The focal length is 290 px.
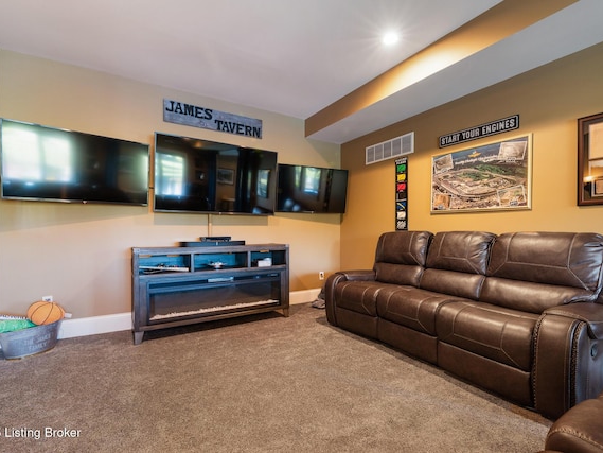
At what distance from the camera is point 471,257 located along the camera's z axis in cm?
257

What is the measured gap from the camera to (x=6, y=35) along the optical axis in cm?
246

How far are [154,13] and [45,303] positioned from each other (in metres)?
2.60

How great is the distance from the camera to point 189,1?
2.07 meters

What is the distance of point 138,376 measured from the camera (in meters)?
2.09

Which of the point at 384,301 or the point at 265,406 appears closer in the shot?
the point at 265,406

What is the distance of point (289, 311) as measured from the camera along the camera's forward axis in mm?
3785

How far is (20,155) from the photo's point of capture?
2407 millimetres

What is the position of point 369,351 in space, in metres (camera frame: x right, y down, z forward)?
(0.59, 1.09, 2.54)

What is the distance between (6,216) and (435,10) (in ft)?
13.0

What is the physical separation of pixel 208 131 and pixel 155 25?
4.36ft

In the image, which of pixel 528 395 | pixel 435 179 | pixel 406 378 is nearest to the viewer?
pixel 528 395

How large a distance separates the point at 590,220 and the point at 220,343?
3178 millimetres

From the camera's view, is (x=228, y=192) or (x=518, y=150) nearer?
(x=518, y=150)

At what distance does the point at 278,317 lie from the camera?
353 cm

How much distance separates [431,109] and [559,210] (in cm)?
164

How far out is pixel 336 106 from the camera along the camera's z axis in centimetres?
367

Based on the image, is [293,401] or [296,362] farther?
[296,362]

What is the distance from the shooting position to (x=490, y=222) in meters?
2.82

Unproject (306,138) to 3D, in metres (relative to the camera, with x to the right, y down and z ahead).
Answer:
(0.08, -1.30, 4.32)

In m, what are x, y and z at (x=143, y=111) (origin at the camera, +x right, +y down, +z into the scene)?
(-1.74, -1.26, 3.21)

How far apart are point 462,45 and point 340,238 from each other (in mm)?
2915

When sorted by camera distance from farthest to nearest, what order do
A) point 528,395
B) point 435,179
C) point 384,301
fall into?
point 435,179 → point 384,301 → point 528,395
